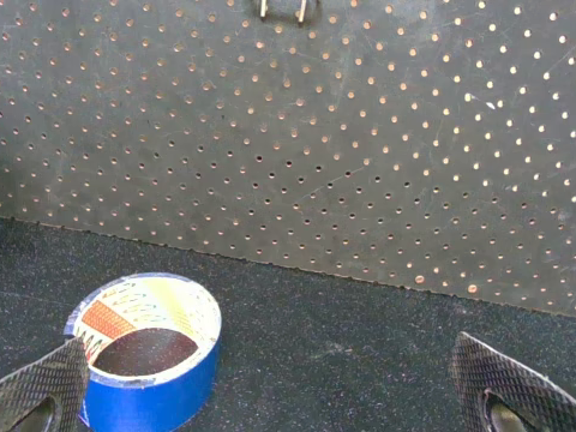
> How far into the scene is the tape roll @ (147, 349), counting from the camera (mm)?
272
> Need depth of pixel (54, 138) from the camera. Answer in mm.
341
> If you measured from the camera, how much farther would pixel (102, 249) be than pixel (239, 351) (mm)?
73
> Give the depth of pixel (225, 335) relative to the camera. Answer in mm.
298
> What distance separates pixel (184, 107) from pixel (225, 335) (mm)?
186
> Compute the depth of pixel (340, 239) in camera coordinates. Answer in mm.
365
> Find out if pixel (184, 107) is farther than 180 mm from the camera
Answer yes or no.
yes
